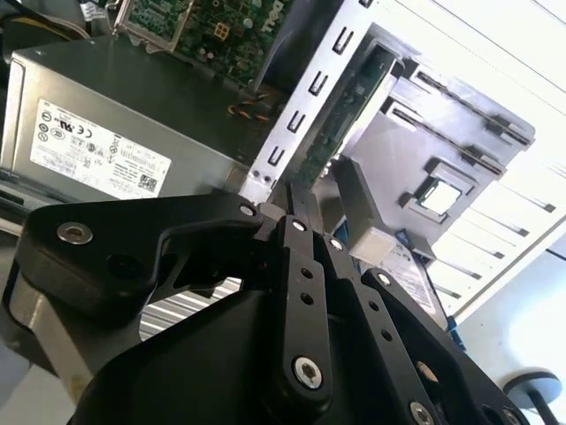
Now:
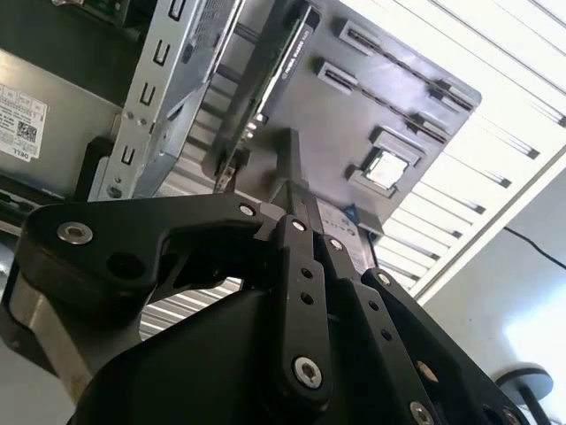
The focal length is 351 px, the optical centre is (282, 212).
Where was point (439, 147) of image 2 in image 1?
[492, 177]
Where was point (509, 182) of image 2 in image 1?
[554, 207]
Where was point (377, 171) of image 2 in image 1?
[431, 199]
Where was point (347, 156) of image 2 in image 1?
[402, 184]
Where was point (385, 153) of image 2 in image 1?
[440, 183]
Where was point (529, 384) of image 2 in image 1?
[538, 388]
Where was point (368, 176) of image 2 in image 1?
[422, 204]
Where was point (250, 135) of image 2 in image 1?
[326, 173]
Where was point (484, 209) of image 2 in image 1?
[527, 232]
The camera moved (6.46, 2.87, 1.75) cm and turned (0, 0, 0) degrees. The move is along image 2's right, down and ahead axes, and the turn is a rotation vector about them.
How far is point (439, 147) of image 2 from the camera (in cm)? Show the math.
Same point in image 1: (492, 177)
Lens distortion: small
With the camera's turn undone = (492, 177) rotated by (0, 0, 0) degrees = (492, 177)
Shift in x = 492 - 439 = 53 px
Pixels from centre = 492 - 282 = 210 px
Depth = (focal length * move right - pixels from centre * move ahead) / shift = (351 * 6.46 - 210 * 1.75) / 53 = (2267.46 - 367.5) / 53 = 1899.96 / 53 = 35.8 cm
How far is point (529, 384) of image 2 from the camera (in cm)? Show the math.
Same point in image 1: (538, 388)
Lens distortion: small
With the camera's turn undone = (538, 388) rotated by (0, 0, 0) degrees = (538, 388)
Shift in x = 538 - 529 = 9 px, too small to triangulate
Estimated depth ≈ 186.9 cm
